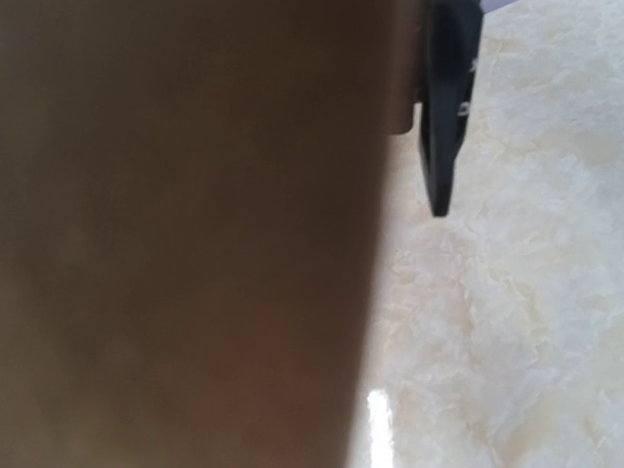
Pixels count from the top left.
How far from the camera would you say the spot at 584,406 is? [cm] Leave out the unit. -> 30.1
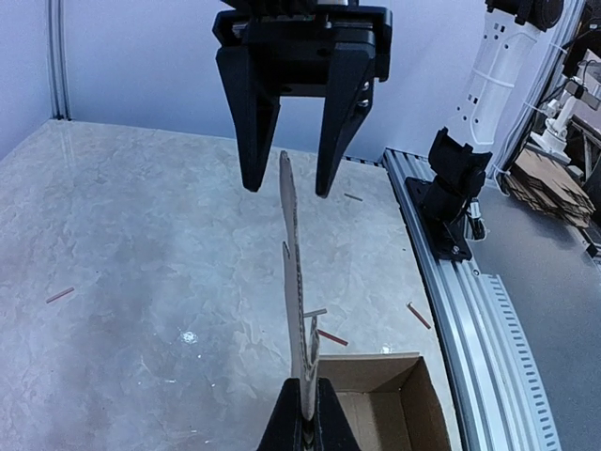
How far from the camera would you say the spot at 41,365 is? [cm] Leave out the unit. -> 22.2
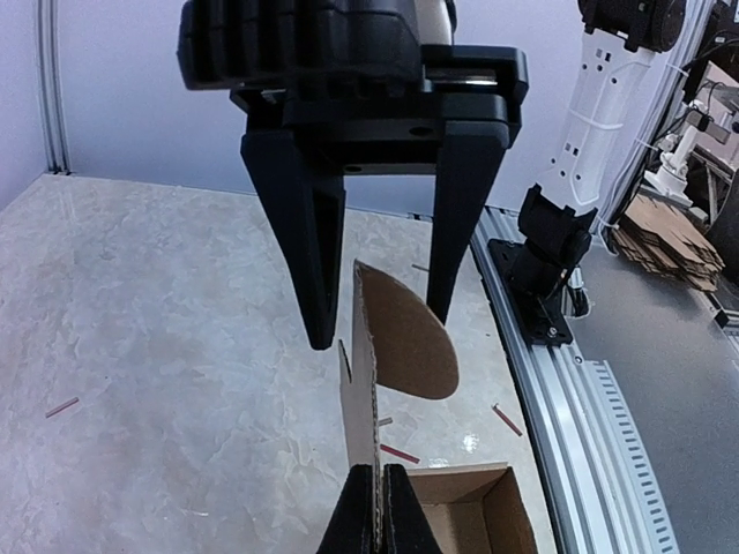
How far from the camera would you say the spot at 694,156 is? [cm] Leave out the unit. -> 278.2
